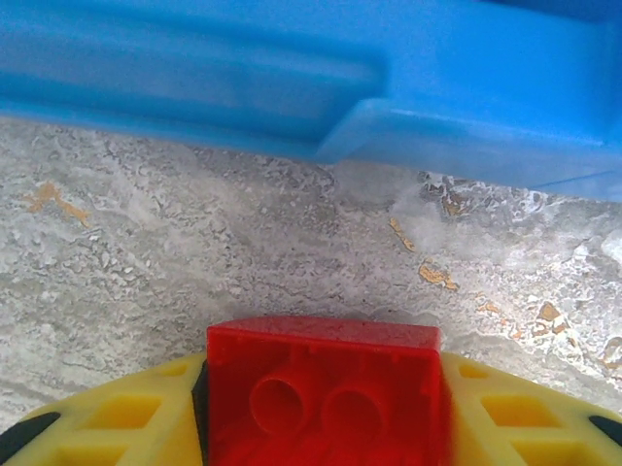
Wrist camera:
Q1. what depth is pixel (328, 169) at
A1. 9.8 cm

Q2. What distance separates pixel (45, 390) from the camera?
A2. 9.2 cm

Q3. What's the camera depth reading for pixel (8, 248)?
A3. 9.1 cm

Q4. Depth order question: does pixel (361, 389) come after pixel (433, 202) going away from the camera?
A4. no

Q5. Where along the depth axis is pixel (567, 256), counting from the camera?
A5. 10.4 cm

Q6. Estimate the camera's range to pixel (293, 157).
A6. 7.3 cm

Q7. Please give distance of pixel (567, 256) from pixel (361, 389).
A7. 7.4 cm

